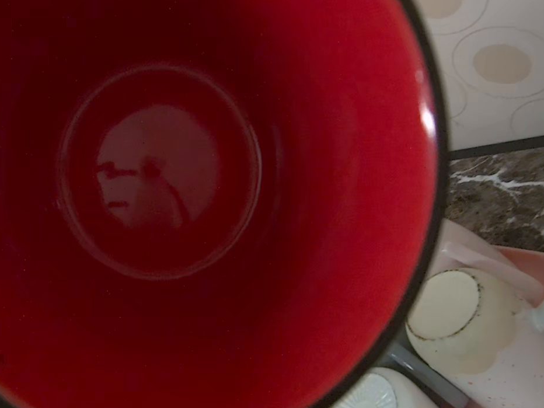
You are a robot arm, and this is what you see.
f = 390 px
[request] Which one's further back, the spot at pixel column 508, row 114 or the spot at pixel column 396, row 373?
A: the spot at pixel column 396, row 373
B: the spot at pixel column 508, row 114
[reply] B
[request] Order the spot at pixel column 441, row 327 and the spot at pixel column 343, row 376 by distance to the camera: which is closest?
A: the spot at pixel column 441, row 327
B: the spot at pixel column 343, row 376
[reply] B
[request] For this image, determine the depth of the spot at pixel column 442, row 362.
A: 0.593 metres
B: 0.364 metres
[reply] B
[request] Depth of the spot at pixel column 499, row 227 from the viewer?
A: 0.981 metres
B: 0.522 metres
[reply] B
